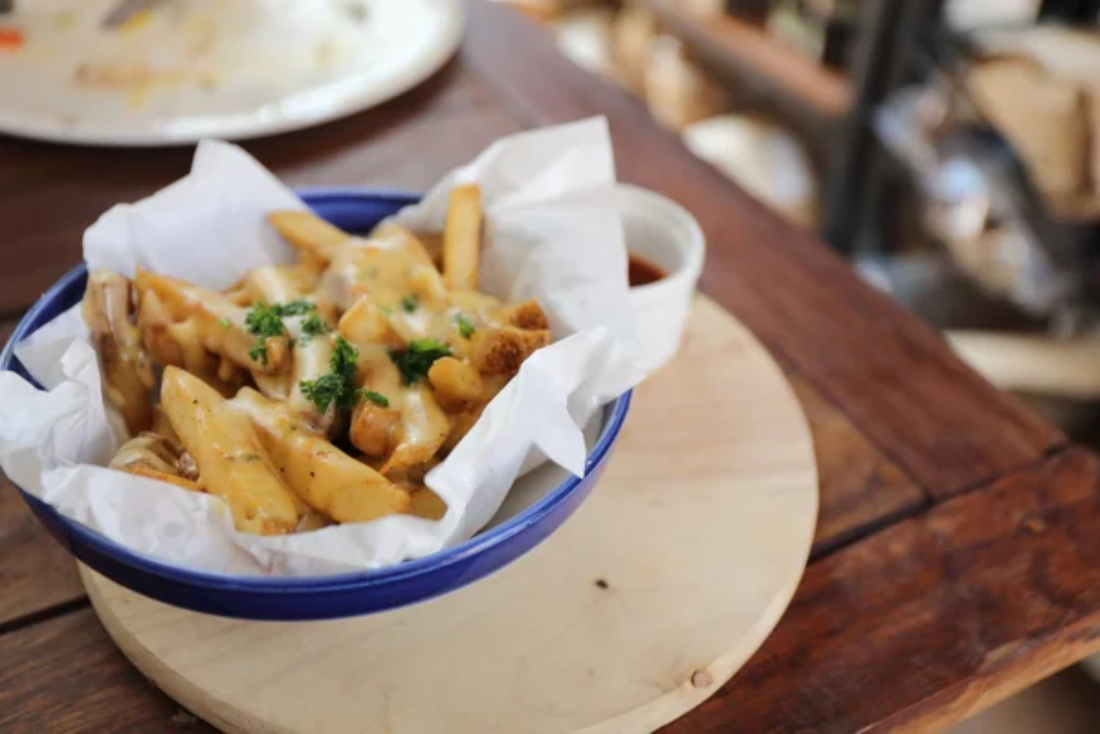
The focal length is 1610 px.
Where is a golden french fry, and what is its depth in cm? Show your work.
Location: (319, 467)
Opposite edges: (233, 400), (389, 514)
Size in pixels = sqrt((389 - 233)**2 + (514 - 400)**2) = 193 px
True size ~ 5.5 cm
Distance from the camera = focal length * true size / size in pixels = 1610 * 5.5 / 193 = 45.9 cm
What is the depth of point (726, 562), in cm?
51.1
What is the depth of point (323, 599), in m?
0.444
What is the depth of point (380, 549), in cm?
44.2
